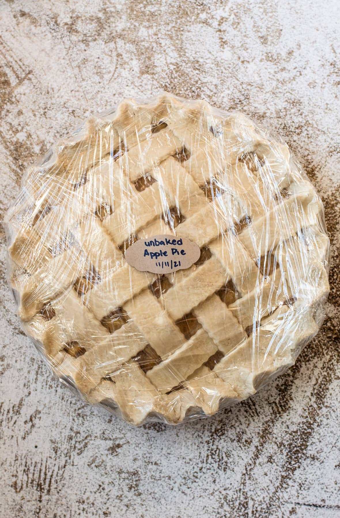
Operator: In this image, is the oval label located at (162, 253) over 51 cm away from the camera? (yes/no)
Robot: no
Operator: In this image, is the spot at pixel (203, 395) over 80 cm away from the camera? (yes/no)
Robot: no
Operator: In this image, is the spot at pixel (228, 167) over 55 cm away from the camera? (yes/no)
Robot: no
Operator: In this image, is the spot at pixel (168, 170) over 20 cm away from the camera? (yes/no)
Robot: yes
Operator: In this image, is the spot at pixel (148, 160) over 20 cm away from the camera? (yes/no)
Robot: yes
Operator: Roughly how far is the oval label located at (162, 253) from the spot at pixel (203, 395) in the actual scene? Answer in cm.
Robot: 12.1 cm
